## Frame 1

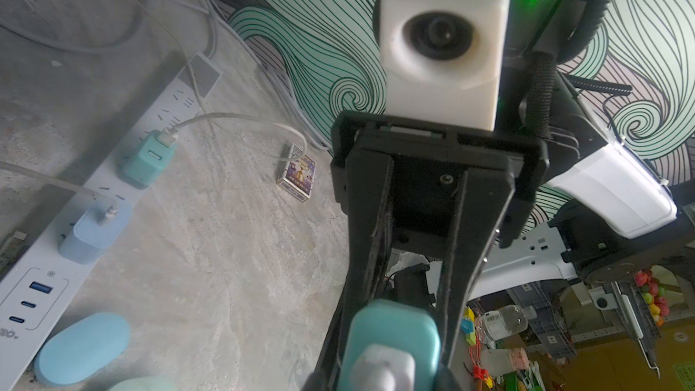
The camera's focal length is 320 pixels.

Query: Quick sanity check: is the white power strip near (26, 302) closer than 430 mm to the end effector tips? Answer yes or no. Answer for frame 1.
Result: Yes.
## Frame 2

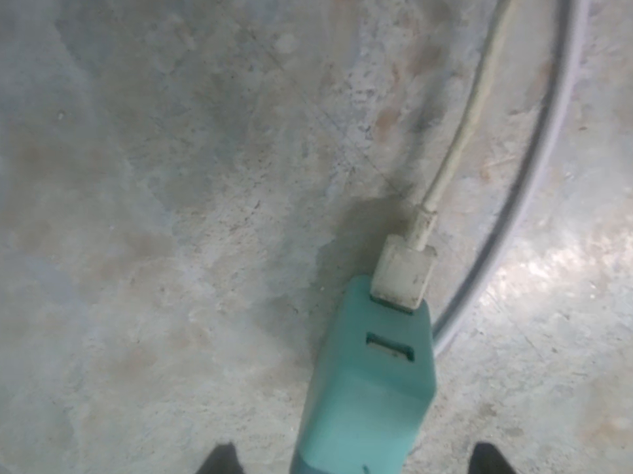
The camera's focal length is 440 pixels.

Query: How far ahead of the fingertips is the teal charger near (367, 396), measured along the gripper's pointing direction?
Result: That'd be 15 mm.
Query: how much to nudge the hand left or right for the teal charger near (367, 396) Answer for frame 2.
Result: I'd say 4 mm to the right.
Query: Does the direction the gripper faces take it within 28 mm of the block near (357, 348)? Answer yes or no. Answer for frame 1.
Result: Yes.
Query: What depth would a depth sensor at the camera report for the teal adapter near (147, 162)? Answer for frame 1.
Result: It's roughly 306 mm from the lens.
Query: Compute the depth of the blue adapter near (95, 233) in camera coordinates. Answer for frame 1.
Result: 252 mm.
